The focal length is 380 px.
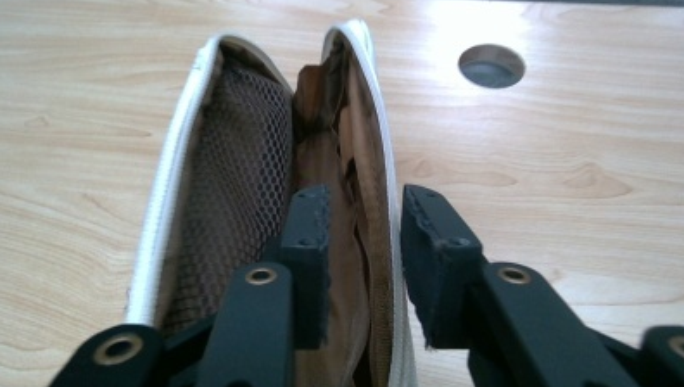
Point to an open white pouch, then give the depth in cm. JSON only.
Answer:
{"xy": [228, 159], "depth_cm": 15.4}

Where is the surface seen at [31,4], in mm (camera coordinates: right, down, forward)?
(-323, -197, 381)

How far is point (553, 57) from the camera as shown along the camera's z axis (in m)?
0.293

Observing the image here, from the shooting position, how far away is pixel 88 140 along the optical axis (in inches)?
11.07

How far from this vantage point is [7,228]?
246 millimetres

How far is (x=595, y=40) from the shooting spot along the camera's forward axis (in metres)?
0.300

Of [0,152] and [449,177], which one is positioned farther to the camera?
[0,152]

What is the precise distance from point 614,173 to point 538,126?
0.177 feet

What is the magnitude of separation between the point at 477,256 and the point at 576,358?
0.026m

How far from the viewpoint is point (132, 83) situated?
1.016 ft

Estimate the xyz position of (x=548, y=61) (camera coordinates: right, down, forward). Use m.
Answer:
(0.159, -0.102, 0.292)

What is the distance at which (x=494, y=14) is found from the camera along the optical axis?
324mm

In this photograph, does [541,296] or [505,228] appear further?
[505,228]

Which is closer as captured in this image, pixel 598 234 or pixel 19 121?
pixel 598 234

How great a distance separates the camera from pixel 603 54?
29.1cm

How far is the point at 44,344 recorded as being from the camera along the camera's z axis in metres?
0.207

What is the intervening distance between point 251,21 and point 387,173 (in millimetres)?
297

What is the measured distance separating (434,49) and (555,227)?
0.553ft
